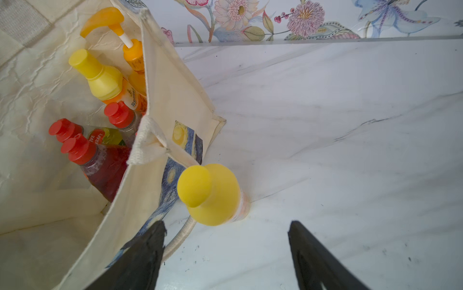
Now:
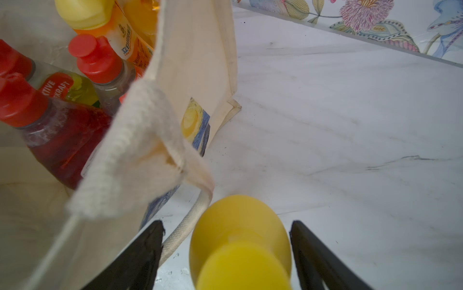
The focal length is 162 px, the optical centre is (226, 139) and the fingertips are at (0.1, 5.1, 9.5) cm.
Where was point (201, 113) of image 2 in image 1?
[186, 129]
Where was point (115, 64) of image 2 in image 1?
[130, 114]
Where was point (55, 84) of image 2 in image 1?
[94, 137]
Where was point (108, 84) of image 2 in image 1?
[127, 127]
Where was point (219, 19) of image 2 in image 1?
[181, 72]
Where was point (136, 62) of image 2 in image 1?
[141, 109]
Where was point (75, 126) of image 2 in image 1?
[112, 158]
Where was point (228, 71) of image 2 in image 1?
[202, 98]
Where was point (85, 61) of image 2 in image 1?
[113, 117]
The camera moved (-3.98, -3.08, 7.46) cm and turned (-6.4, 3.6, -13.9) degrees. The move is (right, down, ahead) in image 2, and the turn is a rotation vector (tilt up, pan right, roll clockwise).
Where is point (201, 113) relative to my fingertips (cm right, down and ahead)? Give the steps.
Match in image 1: (186, 129)
Lens distortion: small
With the camera's turn undone = (186, 129) rotated by (6.4, -3.6, 13.9) degrees = (180, 100)
Shift in x = 180 − 201 = -21 px
Pixels from centre = 180 − 226 = -46 px
Depth = (focal length × move right − pixels from centre × move ahead) / shift = (162 × (-3.98) − (-46) × 7.46) / (-21) = (-644.76 − (-343.16)) / (-21) = -301.6 / (-21) = 14.4 cm
Right of the camera ≈ -2.1 cm
Down from the camera ≈ -2.1 cm
Offset = (right, down, depth) − fingertips = (-2.1, -2.1, 14.4) − (0.1, 5.1, 9.5) = (-2.2, -7.2, 4.9) cm
Would the fingertips close on that exact spot? no
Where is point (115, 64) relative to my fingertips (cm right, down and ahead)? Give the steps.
Match in image 1: (130, 114)
Lens distortion: small
With the camera's turn undone = (130, 114) rotated by (6.4, -3.6, 13.9) degrees = (124, 68)
Shift in x = 124 − 115 = 9 px, too small to triangulate
Depth by eye ≈ 13.4 cm
Right of the camera ≈ -9.2 cm
Down from the camera ≈ -5.7 cm
Offset = (right, down, depth) − fingertips = (-9.2, -5.7, 13.4) − (0.1, 5.1, 9.5) = (-9.3, -10.8, 3.9) cm
Would the fingertips close on that exact spot? no
